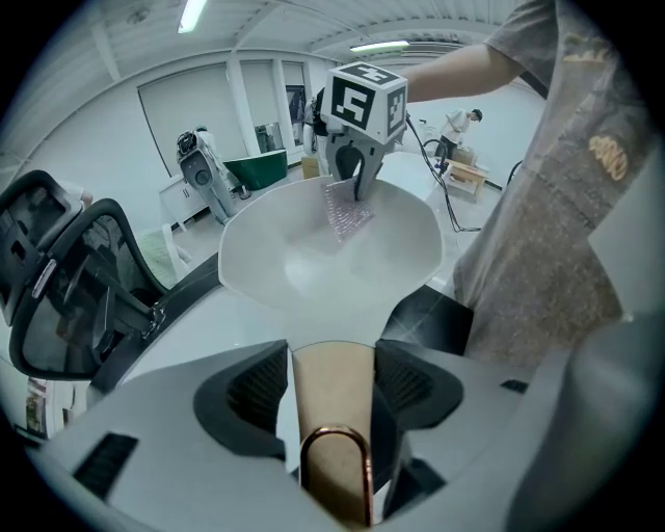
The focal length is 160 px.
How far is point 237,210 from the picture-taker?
218.9cm

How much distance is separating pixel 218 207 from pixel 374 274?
2312 mm

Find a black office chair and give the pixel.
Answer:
(62,281)

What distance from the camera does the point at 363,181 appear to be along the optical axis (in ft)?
0.79

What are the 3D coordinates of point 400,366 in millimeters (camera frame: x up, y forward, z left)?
(-62, 80, -41)

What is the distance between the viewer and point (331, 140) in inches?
8.42

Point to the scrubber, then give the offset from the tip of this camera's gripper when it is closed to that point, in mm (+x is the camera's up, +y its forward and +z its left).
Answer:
(346,213), offset (143, 157, -18)

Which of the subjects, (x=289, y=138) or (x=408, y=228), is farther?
(x=289, y=138)

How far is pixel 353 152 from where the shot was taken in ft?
0.78

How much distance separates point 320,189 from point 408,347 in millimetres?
313

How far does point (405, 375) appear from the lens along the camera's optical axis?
0.07m

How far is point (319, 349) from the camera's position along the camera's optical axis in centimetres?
10.4

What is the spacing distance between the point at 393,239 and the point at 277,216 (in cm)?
22.1

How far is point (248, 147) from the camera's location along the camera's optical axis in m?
2.50

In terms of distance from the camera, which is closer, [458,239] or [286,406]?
[286,406]

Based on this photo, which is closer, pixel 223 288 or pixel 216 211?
pixel 223 288

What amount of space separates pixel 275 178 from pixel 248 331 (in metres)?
3.31

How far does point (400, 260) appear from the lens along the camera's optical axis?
234mm

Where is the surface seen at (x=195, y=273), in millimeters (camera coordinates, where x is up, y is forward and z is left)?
(-22, 286, 305)
